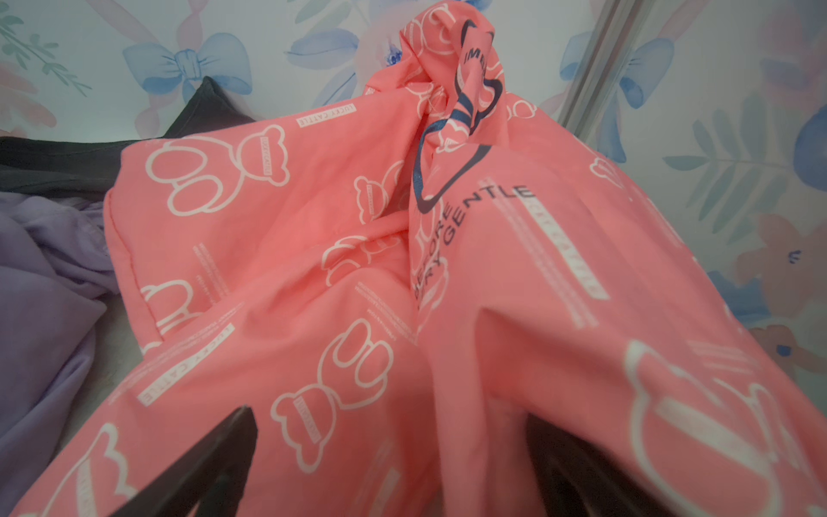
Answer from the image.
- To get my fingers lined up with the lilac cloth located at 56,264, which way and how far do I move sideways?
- Left: 21.2 cm
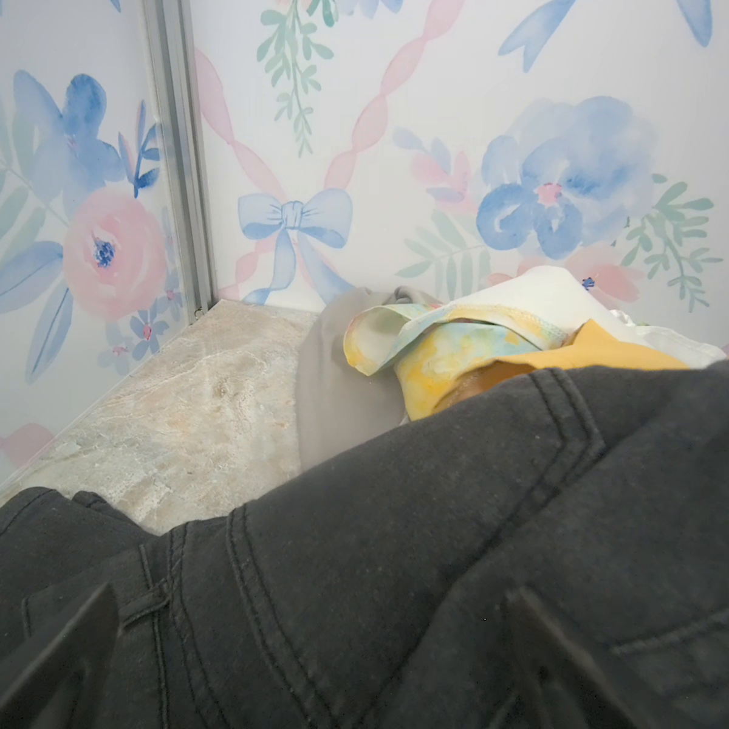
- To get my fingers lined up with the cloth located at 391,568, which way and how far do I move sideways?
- Right: 2.5 cm
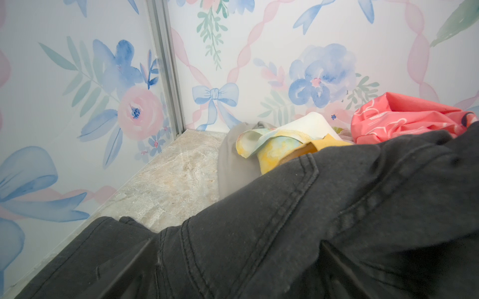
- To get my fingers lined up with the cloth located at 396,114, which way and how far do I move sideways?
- Right: 23.4 cm
